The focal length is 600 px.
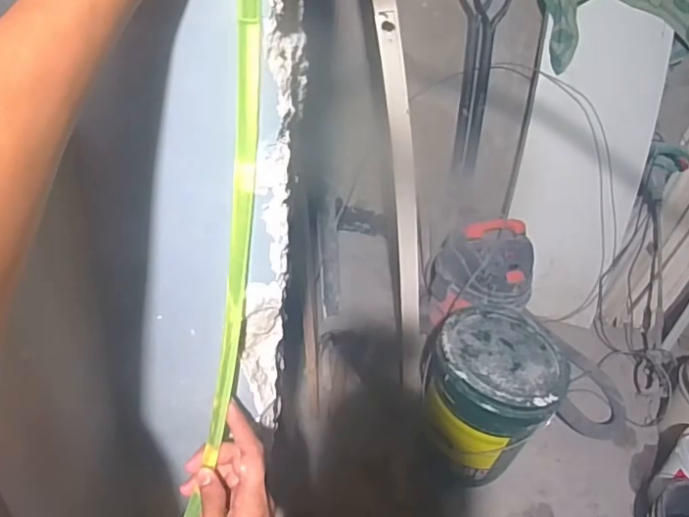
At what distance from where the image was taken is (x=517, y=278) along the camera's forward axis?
143.0cm

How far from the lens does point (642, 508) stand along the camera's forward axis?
124.3 centimetres

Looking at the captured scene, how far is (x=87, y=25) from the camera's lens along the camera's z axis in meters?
0.237

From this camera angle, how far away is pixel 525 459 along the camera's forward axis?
138.1 cm

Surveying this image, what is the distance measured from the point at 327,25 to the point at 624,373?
1.259 m

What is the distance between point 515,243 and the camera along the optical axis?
1477mm

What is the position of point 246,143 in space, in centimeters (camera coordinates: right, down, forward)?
(-6.0, -7.4, 38.0)

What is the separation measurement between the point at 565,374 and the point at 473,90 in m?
0.847

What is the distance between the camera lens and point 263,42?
1.137 feet

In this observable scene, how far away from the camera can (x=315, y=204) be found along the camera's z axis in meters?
1.570

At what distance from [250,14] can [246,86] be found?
0.046m

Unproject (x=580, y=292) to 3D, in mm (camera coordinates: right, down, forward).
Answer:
(724, 76, 1738)

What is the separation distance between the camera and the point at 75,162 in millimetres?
395

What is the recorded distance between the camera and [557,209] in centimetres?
165.2

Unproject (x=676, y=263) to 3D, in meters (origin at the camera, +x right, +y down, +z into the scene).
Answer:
(1.024, -0.027, 1.638)
